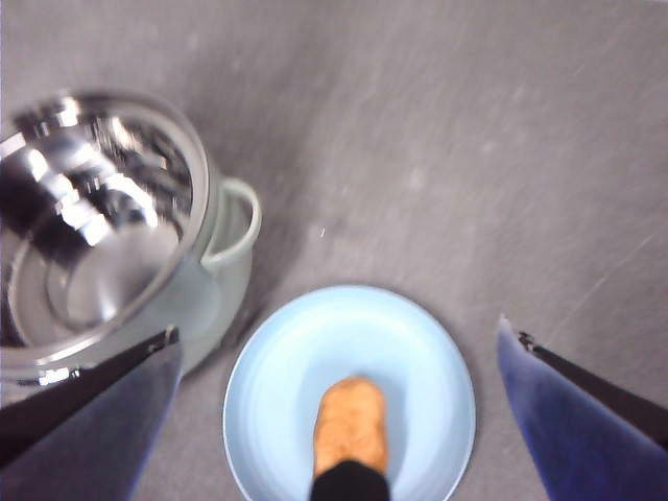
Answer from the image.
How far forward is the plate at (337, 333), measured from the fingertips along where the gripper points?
22.5 centimeters in the pointing direction.
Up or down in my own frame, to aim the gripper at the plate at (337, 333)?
It's down.
